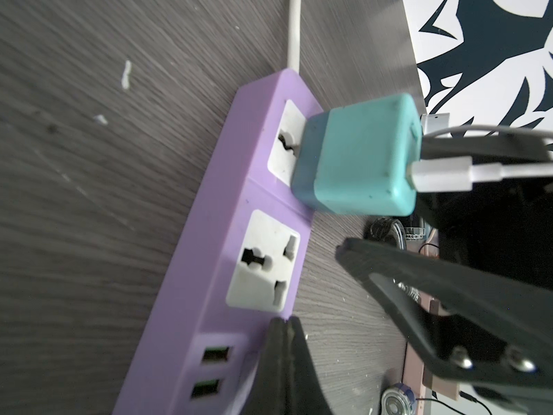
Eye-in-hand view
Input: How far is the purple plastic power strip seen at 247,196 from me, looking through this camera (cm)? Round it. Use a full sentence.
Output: The purple plastic power strip seen at 247,196 appears at a camera distance of 8 centimeters.
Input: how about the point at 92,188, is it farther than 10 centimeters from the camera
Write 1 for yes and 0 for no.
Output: 0
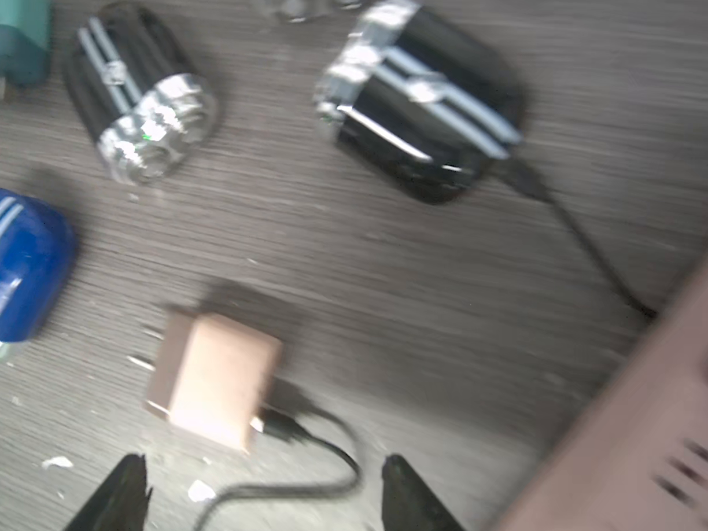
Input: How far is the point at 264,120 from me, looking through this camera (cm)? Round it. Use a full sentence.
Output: The point at 264,120 appears at a camera distance of 17 centimeters.
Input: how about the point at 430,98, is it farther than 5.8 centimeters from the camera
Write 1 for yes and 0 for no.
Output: 1
